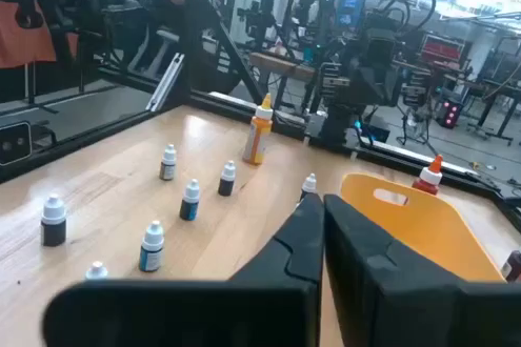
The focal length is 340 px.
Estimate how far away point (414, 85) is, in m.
0.58
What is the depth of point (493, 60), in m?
3.83
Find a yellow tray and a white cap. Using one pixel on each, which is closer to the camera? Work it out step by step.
Yellow tray: at (424, 222), depth ≈ 45.1 cm
White cap: at (55, 206), depth ≈ 28.6 cm
Comparison: 28.6 < 45.1
Closer: white cap
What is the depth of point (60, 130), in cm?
51.4
